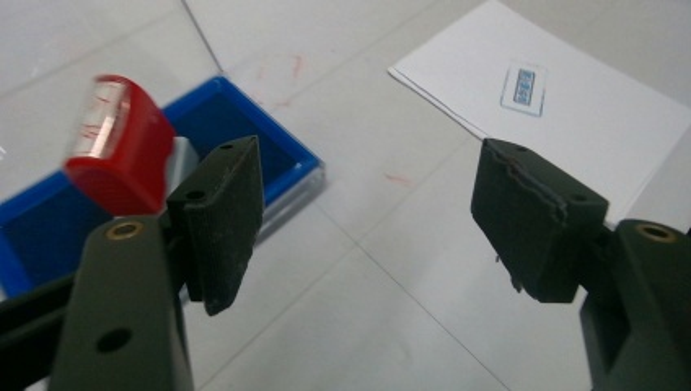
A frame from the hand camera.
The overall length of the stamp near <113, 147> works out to 1.9 inches.
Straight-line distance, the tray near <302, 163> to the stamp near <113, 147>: 3.0 inches.
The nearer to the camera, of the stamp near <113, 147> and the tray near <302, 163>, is the stamp.
